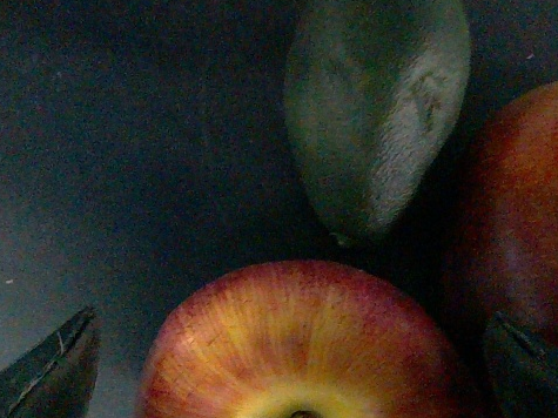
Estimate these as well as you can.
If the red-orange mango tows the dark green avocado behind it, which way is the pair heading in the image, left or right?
right

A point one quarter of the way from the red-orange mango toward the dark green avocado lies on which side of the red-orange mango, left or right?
left

